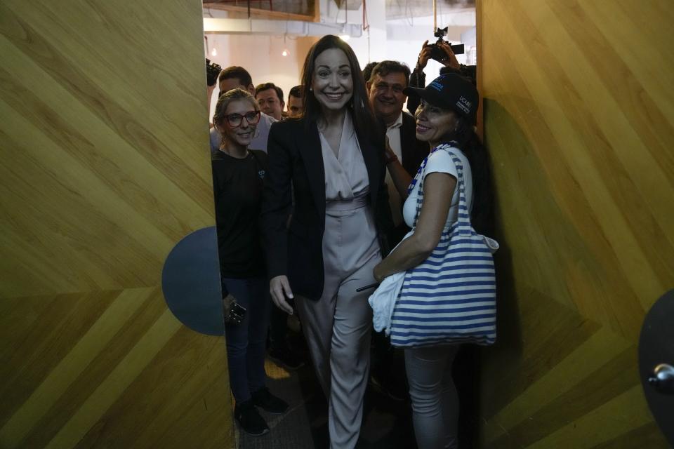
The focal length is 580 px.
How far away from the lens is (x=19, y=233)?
5.44ft

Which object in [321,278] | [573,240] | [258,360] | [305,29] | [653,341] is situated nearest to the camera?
[653,341]

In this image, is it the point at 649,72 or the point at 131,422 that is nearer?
the point at 649,72

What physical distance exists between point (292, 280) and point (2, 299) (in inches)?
37.2

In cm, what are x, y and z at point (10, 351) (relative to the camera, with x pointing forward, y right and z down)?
(171, -96, 38)

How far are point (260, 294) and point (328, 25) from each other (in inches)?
229

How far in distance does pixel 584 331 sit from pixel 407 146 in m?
1.34

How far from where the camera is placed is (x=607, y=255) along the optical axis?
1505mm

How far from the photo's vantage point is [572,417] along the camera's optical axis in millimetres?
1697

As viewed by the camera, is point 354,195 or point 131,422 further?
point 354,195

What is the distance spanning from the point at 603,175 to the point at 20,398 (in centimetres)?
178

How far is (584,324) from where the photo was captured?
165 centimetres

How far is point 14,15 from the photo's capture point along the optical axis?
1.57 m

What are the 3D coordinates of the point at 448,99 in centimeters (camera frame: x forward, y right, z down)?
(191, 37, -41)

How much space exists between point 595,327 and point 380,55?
7.14m

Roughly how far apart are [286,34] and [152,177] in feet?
20.5

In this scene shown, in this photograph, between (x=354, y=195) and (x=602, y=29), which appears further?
(x=354, y=195)

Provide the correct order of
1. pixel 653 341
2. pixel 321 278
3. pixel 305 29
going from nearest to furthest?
1. pixel 653 341
2. pixel 321 278
3. pixel 305 29

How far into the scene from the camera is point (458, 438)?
8.24 ft

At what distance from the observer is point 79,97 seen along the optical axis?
5.35ft

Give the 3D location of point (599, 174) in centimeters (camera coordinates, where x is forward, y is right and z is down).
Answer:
(151, 68, -13)

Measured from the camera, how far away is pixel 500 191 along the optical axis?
204 centimetres

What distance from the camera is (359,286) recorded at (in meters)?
2.18
